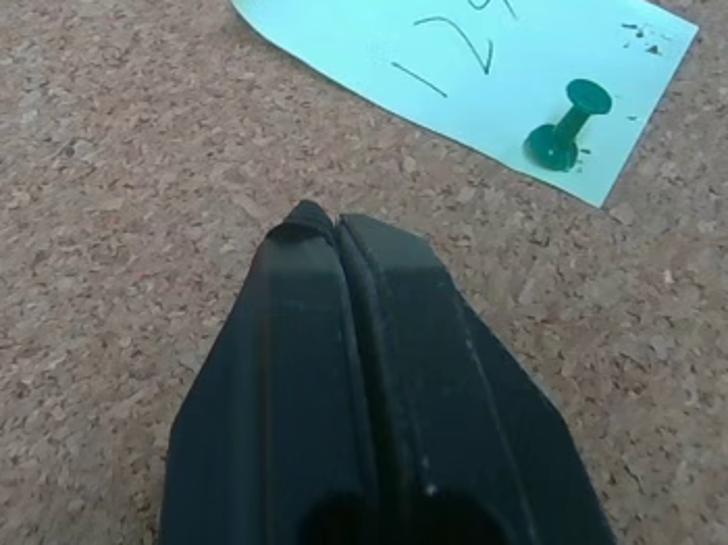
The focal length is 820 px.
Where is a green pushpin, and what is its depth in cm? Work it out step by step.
Position in the image: (562, 125)
Edge pixels: (542, 166), (594, 83)
Size in pixels = √((594 − 542)² + (166 − 83)²) = 98 px
True size ≈ 1.5 cm
Distance from the camera = focal length × true size / size in pixels = 820 × 1.5 / 98 = 12.6 cm
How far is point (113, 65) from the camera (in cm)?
13.7
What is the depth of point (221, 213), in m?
0.115
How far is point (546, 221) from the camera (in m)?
0.116
